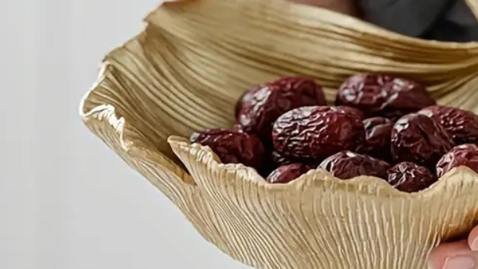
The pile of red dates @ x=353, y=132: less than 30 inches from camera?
No.

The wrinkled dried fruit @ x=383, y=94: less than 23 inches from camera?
No.

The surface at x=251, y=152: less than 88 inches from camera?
Yes.

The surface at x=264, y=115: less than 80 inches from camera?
Yes.

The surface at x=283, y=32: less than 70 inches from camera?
Yes.

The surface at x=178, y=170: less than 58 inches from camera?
Yes.

